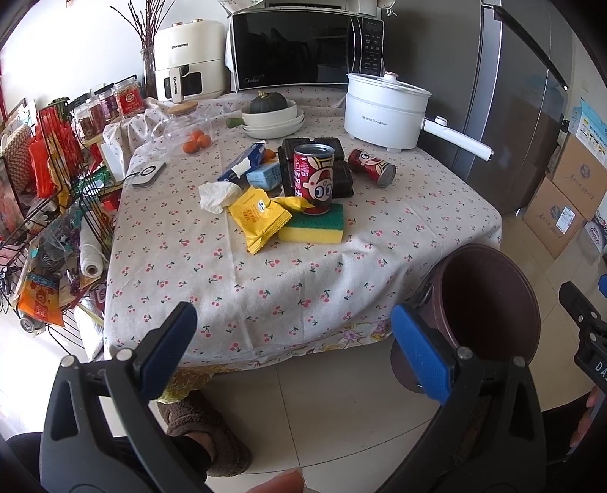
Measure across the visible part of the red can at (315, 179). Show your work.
Actual size ≈ 4.9 cm
Edges: (294, 178), (332, 180)
Apparent size = √((332 − 294)² + (180 − 178)²) = 38 px
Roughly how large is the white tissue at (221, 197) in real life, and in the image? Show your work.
Actual size ≈ 6.6 cm
Edges: (200, 199), (240, 196)
Apparent size = √((240 − 200)² + (199 − 196)²) = 40 px
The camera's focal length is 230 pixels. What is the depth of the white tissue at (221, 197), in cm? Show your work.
Depth = focal length × actual size / apparent size = 230 × 6.6 / 40 = 38.0 cm
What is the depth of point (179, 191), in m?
0.415
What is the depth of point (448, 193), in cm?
40.4
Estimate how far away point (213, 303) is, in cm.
25.2
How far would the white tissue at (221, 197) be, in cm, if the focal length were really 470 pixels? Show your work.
Depth = focal length × actual size / apparent size = 470 × 6.6 / 40 = 77.5 cm
